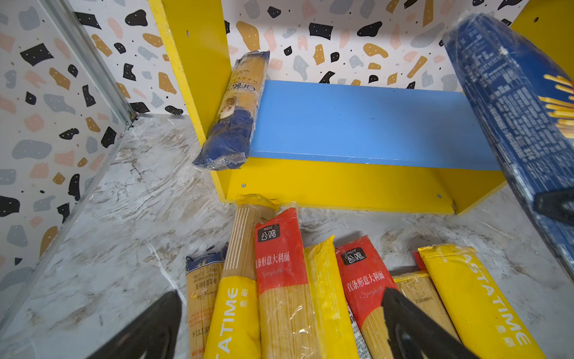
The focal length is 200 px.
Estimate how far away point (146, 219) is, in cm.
39.2
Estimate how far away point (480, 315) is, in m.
0.28
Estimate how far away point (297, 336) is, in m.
0.24
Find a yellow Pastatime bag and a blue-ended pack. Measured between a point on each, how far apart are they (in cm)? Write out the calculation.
Yellow Pastatime bag: pixel (493, 332), depth ≈ 26.4 cm
Blue-ended pack: pixel (517, 87), depth ≈ 17.0 cm
Offset in the image plane ≈ 26.7 cm
Depth offset = 26.4 - 17.0 = 9.4 cm
Distance = √(offset in the image plane² + depth offset²) = √(26.7² + 9.4²) = 28.3 cm
